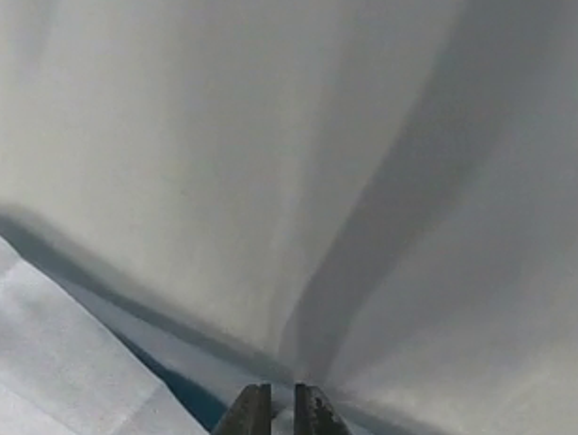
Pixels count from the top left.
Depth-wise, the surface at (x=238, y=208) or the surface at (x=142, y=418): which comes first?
The surface at (x=238, y=208)
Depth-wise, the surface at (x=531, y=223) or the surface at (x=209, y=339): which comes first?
The surface at (x=531, y=223)
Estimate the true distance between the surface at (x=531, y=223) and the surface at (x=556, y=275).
~0.011 m
